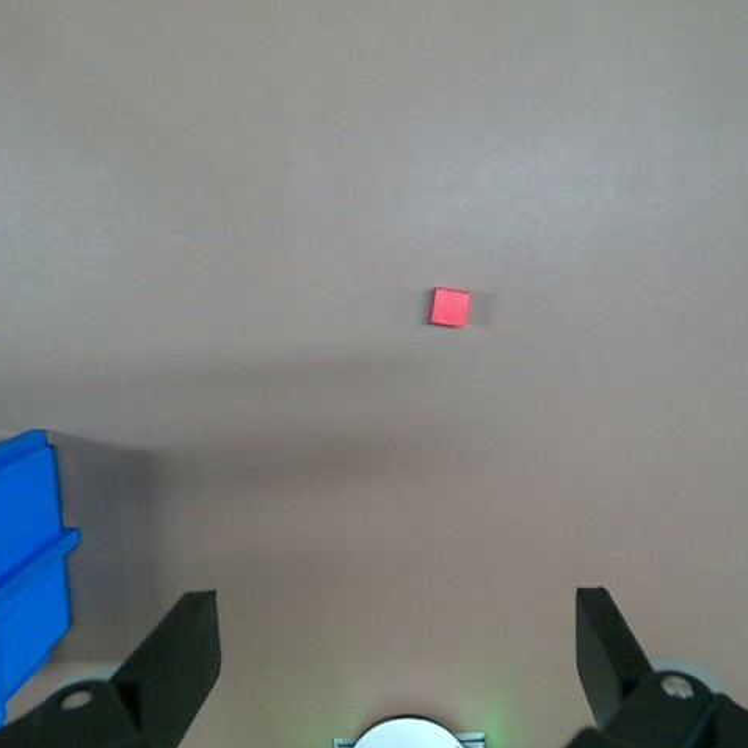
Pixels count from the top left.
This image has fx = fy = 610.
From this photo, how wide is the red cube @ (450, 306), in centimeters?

About 3.9 centimeters.

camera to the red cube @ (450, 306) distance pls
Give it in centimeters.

62.7 centimeters, roughly.

